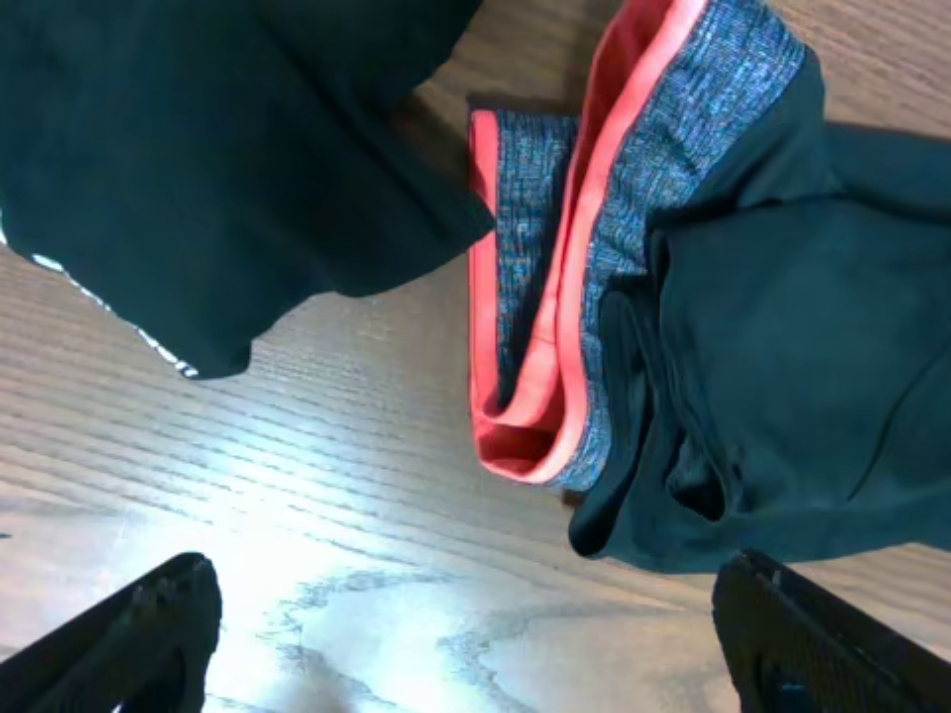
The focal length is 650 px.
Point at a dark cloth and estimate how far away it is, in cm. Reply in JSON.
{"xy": [850, 337], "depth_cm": 29.6}
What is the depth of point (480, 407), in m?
0.258
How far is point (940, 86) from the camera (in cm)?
30.4
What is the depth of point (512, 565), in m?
0.290
